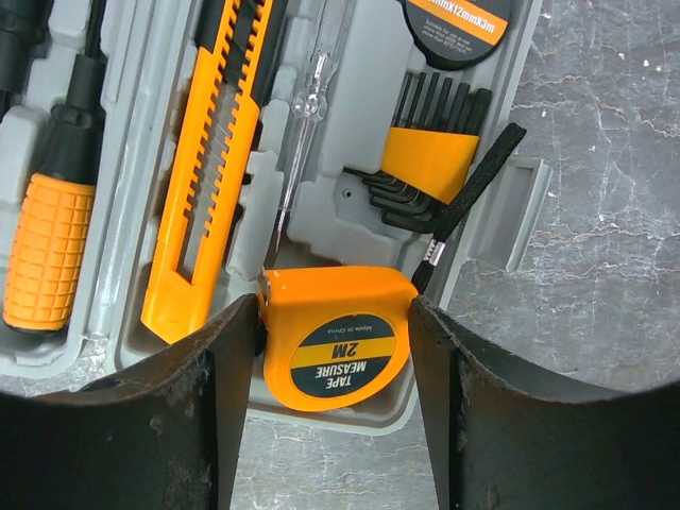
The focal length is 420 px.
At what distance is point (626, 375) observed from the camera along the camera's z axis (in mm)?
218

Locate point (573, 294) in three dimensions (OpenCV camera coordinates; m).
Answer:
(0.116, 0.019, 0.204)

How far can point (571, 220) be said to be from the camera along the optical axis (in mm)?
197

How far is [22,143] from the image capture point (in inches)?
5.34

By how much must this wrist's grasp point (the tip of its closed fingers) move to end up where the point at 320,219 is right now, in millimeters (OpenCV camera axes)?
(-5, -32, 9)

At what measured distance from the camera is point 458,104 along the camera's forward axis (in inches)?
6.28

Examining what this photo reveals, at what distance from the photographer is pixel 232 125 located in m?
0.14

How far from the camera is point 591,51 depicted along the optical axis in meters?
0.18

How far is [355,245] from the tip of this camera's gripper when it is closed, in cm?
2.6

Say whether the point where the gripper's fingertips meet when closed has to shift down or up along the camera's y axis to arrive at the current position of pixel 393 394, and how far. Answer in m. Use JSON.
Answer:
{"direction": "down", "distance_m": 0.040}

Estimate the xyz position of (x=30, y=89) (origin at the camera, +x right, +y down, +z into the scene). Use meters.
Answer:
(-0.103, -0.056, 0.137)

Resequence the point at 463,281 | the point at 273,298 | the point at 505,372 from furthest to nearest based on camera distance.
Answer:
the point at 463,281 > the point at 273,298 > the point at 505,372

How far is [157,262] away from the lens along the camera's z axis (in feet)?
0.47

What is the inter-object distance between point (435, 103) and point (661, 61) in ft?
0.39

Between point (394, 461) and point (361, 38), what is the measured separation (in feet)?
0.62

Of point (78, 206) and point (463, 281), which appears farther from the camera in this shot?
point (463, 281)

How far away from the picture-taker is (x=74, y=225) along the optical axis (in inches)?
5.48

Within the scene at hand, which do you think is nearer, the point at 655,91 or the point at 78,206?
the point at 78,206

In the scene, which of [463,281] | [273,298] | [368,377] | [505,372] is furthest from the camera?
[463,281]

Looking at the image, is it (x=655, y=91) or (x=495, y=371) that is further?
(x=655, y=91)

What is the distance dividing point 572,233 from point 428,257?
3.39 inches

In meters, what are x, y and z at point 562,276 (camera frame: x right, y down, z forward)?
(0.109, 0.010, 0.201)

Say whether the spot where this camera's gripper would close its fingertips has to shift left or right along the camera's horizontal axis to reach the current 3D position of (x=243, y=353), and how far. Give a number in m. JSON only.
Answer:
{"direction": "left", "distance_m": 0.026}

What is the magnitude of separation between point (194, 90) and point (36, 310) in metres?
0.09

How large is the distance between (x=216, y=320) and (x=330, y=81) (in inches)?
3.70

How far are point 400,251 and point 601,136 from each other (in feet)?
0.37

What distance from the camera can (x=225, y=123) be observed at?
14.4 cm
